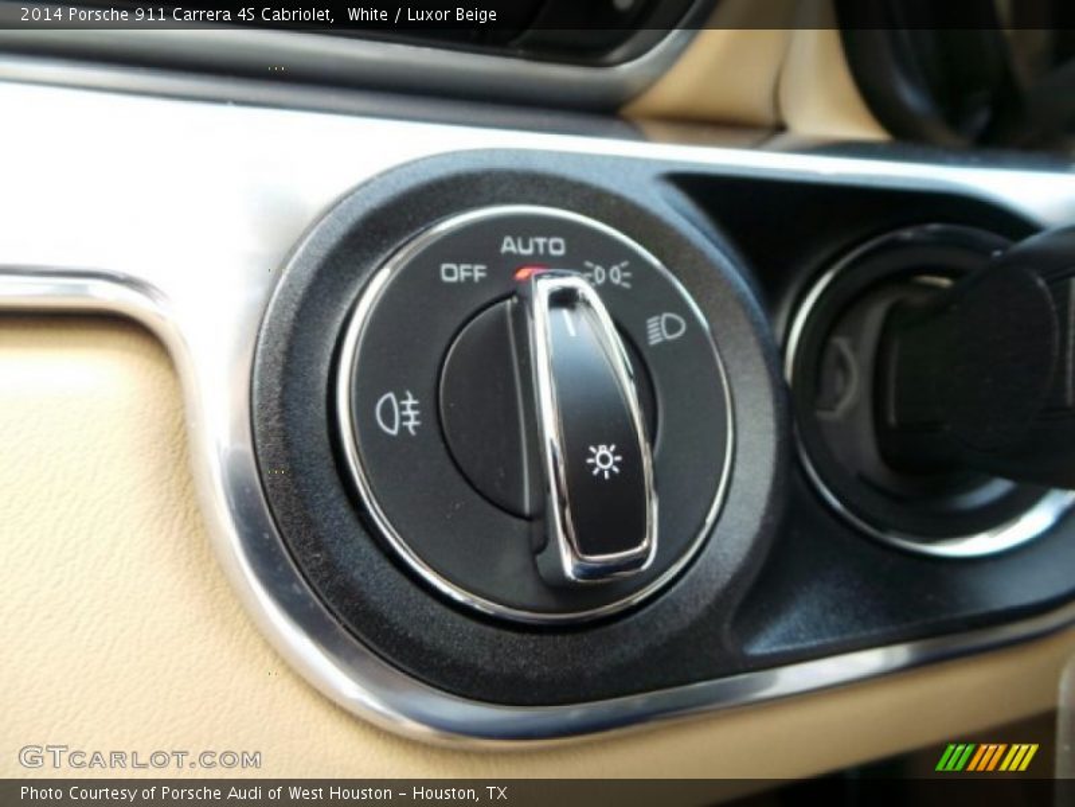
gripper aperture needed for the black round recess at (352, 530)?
Approx. 8.1cm.
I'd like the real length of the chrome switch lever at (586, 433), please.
Approx. 4.1cm.
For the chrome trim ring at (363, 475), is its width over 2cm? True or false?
True.
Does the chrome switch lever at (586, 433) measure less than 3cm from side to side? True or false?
True.
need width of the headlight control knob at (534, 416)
Approx. 5.8cm.
